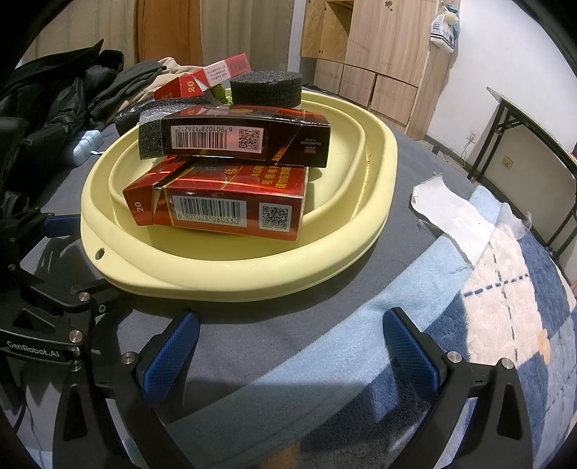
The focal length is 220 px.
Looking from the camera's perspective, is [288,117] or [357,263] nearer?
[288,117]

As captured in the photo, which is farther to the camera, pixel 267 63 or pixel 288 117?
pixel 267 63

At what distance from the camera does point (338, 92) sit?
1.58m

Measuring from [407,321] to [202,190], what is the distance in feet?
0.37

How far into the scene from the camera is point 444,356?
0.06 m

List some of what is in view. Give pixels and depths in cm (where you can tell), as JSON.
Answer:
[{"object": "white cloth strip", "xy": [454, 213], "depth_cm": 15.0}, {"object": "blue-and-white plaid blanket", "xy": [505, 307]}]

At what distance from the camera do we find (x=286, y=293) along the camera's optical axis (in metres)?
0.10

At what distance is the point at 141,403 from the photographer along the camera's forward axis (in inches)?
1.77

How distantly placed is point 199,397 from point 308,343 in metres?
0.07

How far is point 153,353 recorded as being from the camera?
0.07 metres

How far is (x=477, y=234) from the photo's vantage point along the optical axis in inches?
5.27

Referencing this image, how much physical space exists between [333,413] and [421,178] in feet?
0.71

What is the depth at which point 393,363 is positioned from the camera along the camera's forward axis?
9.6 centimetres

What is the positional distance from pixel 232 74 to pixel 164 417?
29.0 cm

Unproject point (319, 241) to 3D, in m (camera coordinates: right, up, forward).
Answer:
(0.014, 0.002, 0.102)

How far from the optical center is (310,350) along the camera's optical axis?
0.345 ft

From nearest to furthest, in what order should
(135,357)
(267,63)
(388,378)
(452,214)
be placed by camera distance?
1. (135,357)
2. (388,378)
3. (452,214)
4. (267,63)

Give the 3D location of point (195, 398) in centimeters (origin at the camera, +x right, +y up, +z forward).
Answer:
(-4.7, -7.7, 8.7)
